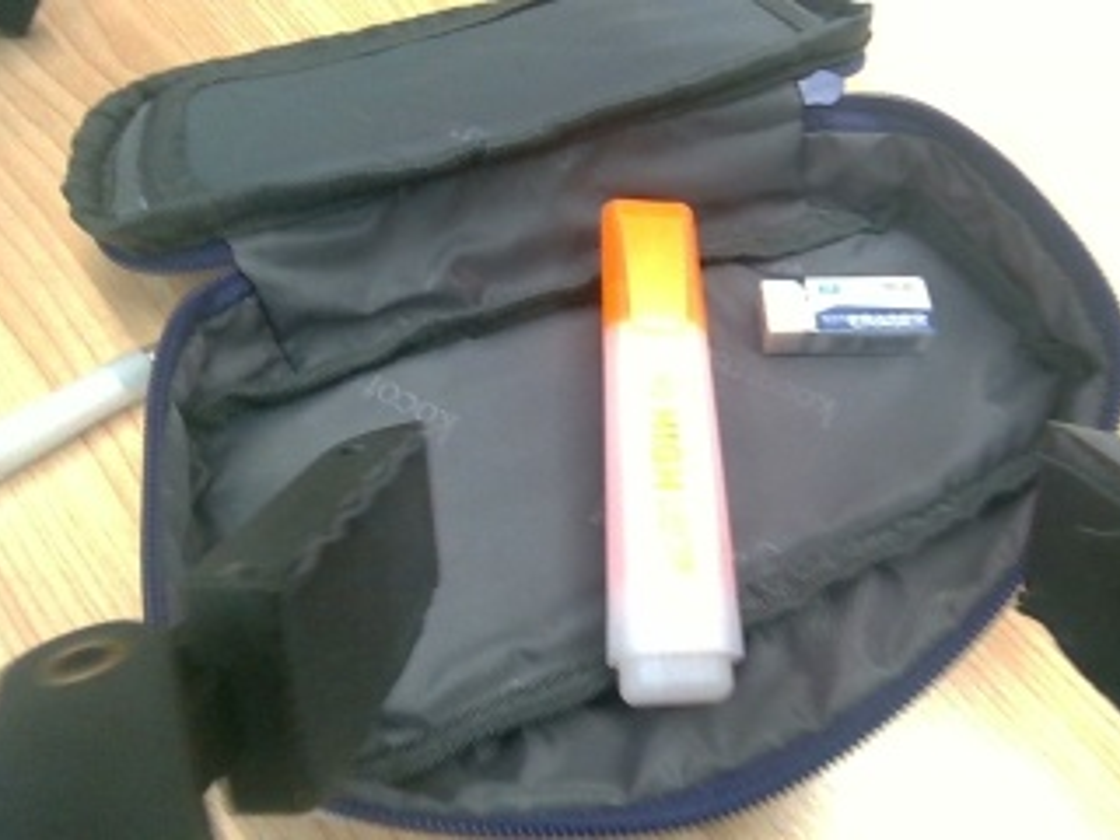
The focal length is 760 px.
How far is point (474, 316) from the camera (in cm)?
19.2
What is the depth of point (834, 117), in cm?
21.3
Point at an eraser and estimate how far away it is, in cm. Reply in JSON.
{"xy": [827, 316], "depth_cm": 19.2}
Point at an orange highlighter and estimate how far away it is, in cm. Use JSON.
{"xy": [673, 575], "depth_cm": 14.5}
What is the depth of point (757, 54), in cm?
20.5
